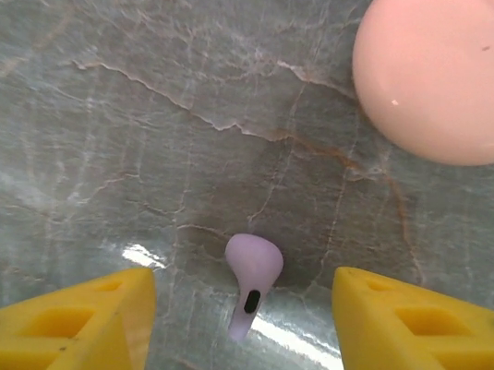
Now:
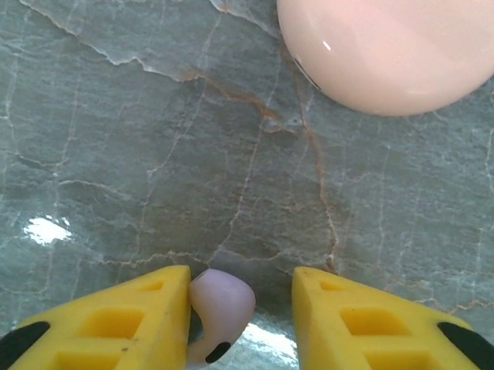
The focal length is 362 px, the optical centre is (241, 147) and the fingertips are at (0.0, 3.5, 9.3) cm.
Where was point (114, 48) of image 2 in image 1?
[217, 117]
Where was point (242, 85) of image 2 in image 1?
[325, 141]
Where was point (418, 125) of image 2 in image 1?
out of view
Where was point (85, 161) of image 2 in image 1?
[197, 209]
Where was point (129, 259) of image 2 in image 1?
[235, 292]
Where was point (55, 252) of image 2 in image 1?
[175, 284]
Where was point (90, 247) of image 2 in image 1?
[202, 281]
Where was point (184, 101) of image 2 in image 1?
[276, 157]
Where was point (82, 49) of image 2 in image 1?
[193, 119]
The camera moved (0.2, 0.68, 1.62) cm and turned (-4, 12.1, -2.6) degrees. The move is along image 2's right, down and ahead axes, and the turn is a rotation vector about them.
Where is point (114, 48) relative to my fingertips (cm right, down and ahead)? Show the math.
Same point in image 1: (217, 117)
Lens distortion: small
With the camera's turn undone = (217, 117) rotated by (4, -12.1, 2.6) degrees = (139, 87)
Disparity in y = 87 - 48 = 39 px
Pixels from centre = 87 - 147 = -60 px
Depth = (focal length * move down - pixels from centre * move ahead) / disparity = (362 * 0.68 - (-60) * 1.62) / 39 = (246.16 - (-97.2)) / 39 = 343.36 / 39 = 8.8 cm
Right of the camera = (x - centre x) * depth / focal length = (114 - 241) * 8.8 / 362 = -3.1 cm
Down from the camera = (y - centre y) * depth / focal length = (48 - 147) * 8.8 / 362 = -2.4 cm
Offset = (right, down, depth) - fingertips = (-3.1, -2.4, 8.8) - (0.0, 3.5, 9.3) = (-3.1, -5.9, -0.5) cm
Would closing now pinch that exact spot? no
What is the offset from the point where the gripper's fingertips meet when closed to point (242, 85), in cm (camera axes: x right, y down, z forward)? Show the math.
Same point in image 1: (325, 141)
Lens distortion: small
With the camera's turn undone = (325, 141) rotated by (4, -12.1, 2.6) degrees = (248, 118)
Disparity in y = 118 - 85 = 33 px
Pixels from centre = 118 - 147 = -29 px
Depth = (focal length * move down - pixels from centre * move ahead) / disparity = (362 * 0.68 - (-29) * 1.62) / 33 = (246.16 - (-46.98)) / 33 = 293.14 / 33 = 8.9 cm
Right of the camera = (x - centre x) * depth / focal length = (242 - 241) * 8.9 / 362 = 0.0 cm
Down from the camera = (y - centre y) * depth / focal length = (85 - 147) * 8.9 / 362 = -1.5 cm
Offset = (right, down, depth) - fingertips = (0.0, -1.5, 8.9) - (0.0, 3.5, 9.3) = (0.0, -5.0, -0.4) cm
Would closing now pinch that exact spot? no
